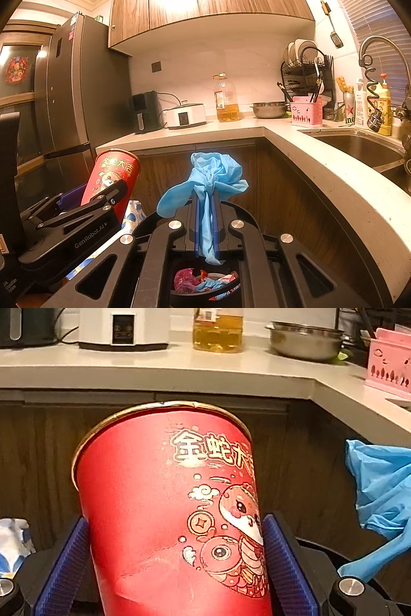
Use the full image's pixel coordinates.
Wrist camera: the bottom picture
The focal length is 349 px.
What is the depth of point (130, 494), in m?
0.110
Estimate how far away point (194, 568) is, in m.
0.092
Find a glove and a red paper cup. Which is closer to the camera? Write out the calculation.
Glove: at (408, 493), depth ≈ 13.6 cm
Red paper cup: at (174, 534), depth ≈ 9.9 cm
Depths: 9.9 < 13.6
Closer to the camera: red paper cup
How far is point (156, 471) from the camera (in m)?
0.112
